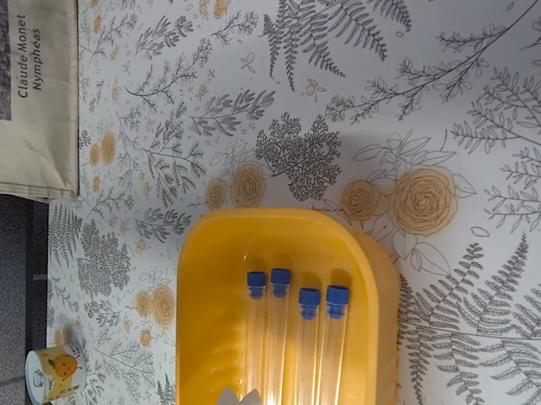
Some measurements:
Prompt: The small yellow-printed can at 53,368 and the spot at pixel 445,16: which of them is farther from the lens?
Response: The small yellow-printed can at 53,368.

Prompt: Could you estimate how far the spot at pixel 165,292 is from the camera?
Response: Roughly 40.1 centimeters.

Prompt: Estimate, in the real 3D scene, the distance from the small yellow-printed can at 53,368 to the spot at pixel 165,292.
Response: Roughly 24.4 centimeters.

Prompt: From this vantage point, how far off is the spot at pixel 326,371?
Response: Roughly 26.6 centimeters.

